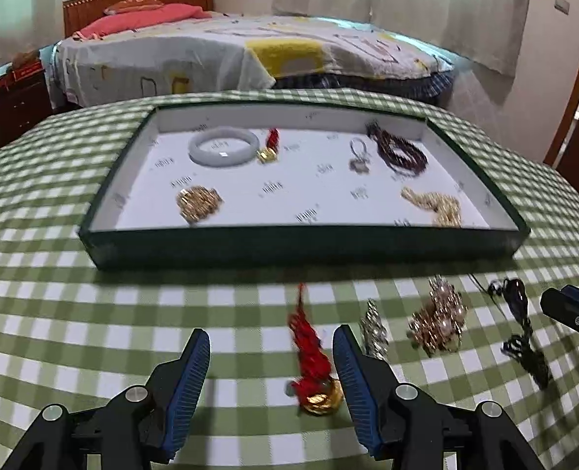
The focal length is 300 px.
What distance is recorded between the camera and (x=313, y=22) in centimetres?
146.8

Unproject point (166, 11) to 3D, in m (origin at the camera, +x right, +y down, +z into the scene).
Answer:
(-0.830, -1.625, 1.566)

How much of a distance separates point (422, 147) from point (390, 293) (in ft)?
0.82

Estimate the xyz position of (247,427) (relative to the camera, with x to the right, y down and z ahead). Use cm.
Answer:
(-1.8, 8.6, 11.5)

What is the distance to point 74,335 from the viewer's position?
0.434ft

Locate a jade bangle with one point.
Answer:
(223,147)

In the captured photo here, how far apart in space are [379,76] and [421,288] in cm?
90.4

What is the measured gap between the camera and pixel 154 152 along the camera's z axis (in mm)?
277

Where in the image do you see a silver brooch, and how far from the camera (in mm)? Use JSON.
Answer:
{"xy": [374, 330], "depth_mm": 152}

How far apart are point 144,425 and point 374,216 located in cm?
21.1

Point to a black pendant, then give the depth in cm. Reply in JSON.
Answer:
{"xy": [520, 316], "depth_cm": 16.8}

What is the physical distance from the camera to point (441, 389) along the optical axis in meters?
0.13

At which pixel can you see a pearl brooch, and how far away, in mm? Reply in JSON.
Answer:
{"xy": [436, 320], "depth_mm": 152}

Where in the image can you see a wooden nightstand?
(16,102)

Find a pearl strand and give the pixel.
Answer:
(434,207)

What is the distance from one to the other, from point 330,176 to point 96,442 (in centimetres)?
25.5

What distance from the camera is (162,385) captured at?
0.07 metres

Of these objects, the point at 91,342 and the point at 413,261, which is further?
the point at 413,261

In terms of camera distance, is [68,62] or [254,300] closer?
[254,300]

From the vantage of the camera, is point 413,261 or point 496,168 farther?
point 496,168

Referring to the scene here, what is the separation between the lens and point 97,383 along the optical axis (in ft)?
0.38

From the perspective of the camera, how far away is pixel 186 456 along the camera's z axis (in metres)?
0.10

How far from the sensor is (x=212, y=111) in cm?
30.7
